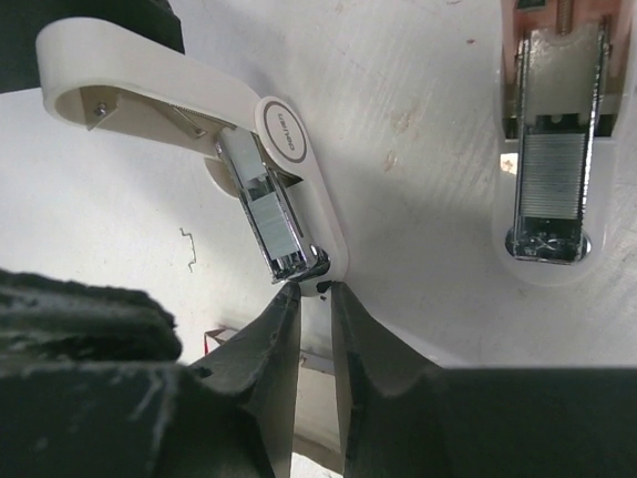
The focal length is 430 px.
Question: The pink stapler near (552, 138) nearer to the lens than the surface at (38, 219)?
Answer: yes

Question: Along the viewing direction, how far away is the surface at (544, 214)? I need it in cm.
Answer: About 10.0 cm.

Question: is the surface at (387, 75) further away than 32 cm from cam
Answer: no

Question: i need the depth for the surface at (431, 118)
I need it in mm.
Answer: Depth: 127 mm.

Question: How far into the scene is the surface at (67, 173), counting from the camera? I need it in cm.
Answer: Estimated at 22.1 cm.

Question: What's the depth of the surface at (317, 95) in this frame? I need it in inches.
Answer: Roughly 5.7 in.

